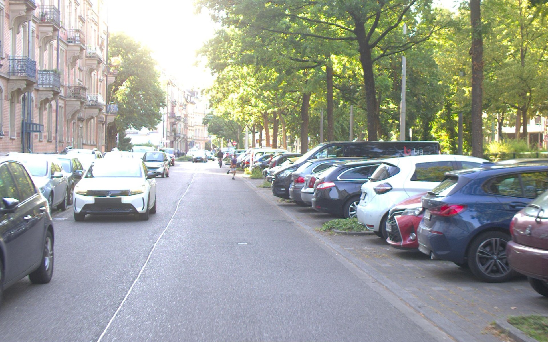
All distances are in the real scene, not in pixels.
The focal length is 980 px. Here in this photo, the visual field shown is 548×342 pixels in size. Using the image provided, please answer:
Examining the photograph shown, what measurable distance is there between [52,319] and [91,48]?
59803 mm

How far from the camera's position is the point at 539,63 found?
4531 cm

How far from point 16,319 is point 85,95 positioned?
58618 mm

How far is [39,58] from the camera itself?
47295mm

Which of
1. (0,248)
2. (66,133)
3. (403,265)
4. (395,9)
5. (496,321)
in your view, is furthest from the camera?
(66,133)

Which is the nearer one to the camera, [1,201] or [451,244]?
[1,201]

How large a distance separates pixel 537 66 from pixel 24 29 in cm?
2477

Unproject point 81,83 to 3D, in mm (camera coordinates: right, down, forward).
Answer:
(-13313, -5843, 68163)

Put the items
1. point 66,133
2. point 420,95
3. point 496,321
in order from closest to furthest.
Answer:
point 496,321, point 66,133, point 420,95

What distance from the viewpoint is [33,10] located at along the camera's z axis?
46.6 m

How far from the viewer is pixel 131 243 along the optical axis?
1686 centimetres

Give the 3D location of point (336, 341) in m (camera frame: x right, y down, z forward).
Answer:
(0.55, 1.47, 8.34)

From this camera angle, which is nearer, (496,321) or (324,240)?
(496,321)

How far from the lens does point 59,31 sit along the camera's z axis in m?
54.7

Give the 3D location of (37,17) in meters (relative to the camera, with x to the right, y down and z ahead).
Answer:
(-11.58, -7.38, 48.37)

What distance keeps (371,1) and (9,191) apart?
64.5 ft

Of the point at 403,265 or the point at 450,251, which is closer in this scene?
the point at 450,251

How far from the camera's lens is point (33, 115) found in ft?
168

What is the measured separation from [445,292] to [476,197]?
139 cm

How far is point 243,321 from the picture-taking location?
9072mm

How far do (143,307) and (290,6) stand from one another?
24.6 metres

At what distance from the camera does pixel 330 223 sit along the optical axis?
23.1 meters

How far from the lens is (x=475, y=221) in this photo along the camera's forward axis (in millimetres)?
11855
